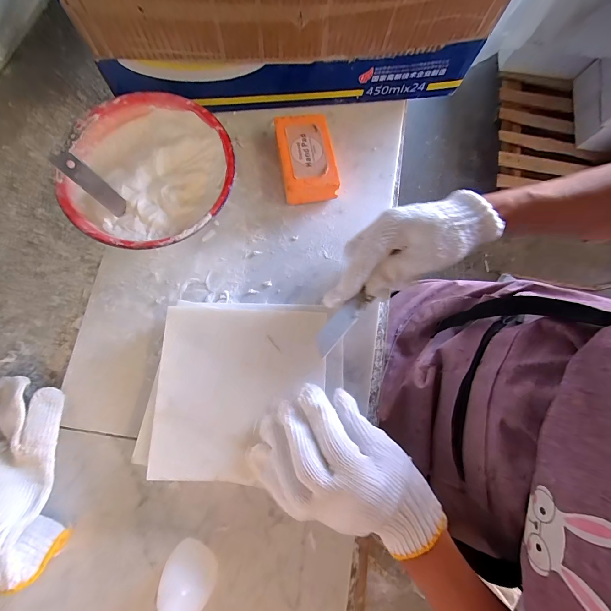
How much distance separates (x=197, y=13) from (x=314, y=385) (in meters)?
0.337

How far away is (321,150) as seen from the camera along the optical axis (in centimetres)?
33.2

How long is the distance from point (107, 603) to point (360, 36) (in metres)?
0.573

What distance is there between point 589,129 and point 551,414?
65.36 inches

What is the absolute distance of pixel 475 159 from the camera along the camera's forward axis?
1.204 metres

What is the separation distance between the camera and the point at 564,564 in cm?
17.3

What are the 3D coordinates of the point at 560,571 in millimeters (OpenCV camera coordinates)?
(148, 154, 175)

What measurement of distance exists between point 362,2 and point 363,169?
144mm

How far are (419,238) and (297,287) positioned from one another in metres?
0.133

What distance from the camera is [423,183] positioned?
127.0 cm

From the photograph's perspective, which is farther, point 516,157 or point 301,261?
point 516,157

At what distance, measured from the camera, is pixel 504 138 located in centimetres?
113.5

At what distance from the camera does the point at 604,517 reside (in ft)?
0.535

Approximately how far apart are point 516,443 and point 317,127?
1.207 ft

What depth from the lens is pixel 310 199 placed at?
343 mm

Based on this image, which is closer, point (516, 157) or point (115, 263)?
point (115, 263)

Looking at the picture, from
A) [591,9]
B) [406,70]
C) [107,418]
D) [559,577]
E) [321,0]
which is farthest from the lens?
[591,9]

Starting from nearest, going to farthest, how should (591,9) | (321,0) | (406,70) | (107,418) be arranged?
(321,0) < (107,418) < (406,70) < (591,9)

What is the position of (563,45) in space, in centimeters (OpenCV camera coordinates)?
(87.2, -87.9, 102.3)

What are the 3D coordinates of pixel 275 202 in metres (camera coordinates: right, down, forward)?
(-0.036, -0.120, 0.353)

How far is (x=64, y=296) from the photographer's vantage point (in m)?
0.326

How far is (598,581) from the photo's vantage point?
0.156 meters

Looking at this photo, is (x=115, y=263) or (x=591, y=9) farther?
(x=591, y=9)
